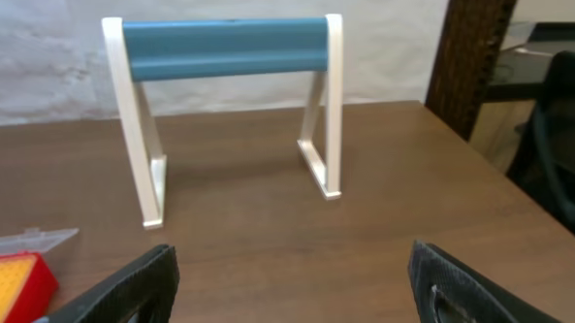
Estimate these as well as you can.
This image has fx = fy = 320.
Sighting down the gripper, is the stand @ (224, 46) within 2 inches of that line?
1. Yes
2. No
2.

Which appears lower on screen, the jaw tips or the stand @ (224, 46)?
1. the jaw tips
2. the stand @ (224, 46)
1.

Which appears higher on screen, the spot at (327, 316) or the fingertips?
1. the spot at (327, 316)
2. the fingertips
2.

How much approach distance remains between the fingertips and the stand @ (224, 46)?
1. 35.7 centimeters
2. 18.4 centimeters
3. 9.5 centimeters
1.

